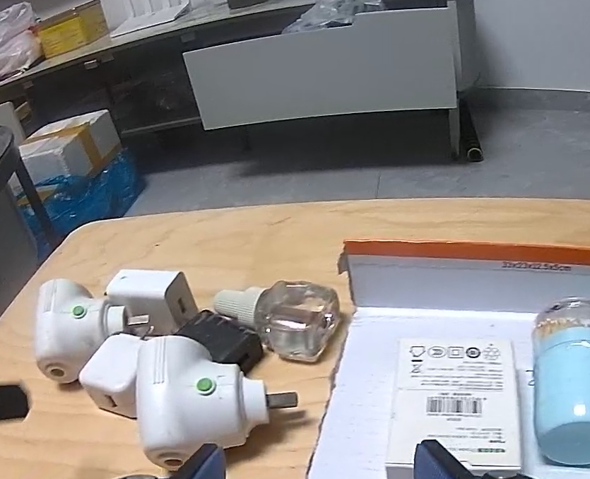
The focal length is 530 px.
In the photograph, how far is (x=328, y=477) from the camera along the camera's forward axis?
0.223 metres

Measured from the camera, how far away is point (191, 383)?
233 millimetres

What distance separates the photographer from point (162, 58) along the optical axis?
130.1cm

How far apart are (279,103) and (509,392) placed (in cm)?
106.7

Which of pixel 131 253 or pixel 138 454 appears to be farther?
pixel 131 253

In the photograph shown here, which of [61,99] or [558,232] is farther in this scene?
[61,99]

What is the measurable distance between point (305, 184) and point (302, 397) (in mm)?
1040

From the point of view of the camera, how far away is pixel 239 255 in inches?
15.65

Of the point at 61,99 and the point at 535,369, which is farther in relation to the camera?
the point at 61,99

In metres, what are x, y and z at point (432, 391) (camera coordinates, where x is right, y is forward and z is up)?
(0.061, 0.221, -0.066)

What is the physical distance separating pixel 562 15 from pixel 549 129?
1.188ft

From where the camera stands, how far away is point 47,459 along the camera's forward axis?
26.2 cm

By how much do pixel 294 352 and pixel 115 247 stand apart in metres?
0.236

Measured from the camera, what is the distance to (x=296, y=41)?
110.5 cm

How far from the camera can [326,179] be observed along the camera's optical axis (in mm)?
1293

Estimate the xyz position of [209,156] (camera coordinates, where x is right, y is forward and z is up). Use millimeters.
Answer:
(-251, 1534, 249)

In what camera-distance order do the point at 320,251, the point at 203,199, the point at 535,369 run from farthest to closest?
the point at 203,199, the point at 320,251, the point at 535,369

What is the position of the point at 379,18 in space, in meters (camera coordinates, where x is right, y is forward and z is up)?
(0.172, 1.047, 0.477)

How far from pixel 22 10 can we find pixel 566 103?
1.703 m

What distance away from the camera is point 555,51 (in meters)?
1.381

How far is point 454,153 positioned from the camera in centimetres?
127.6

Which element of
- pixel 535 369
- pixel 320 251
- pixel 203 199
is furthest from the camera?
pixel 203 199

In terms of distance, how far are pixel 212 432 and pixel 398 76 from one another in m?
1.031
